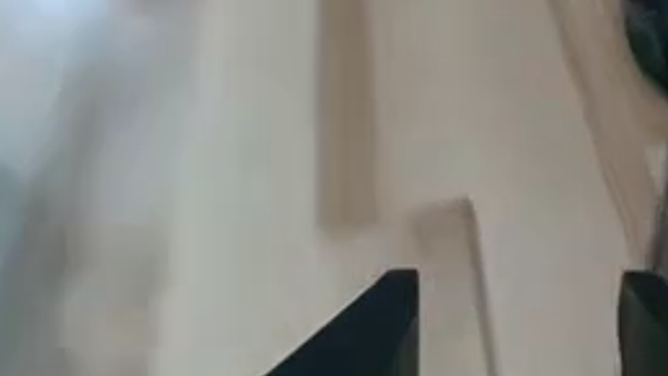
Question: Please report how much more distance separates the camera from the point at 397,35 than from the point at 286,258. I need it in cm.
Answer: 3.5 centimeters, approximately.

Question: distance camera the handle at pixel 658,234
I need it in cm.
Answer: Estimated at 18.1 centimeters.

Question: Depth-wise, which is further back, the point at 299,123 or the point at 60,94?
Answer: the point at 60,94

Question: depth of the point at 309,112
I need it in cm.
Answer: Roughly 25.4 centimeters from the viewpoint.

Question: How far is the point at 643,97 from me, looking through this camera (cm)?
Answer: 20.6 centimeters, roughly.

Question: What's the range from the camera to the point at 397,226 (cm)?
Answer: Roughly 21.4 centimeters.

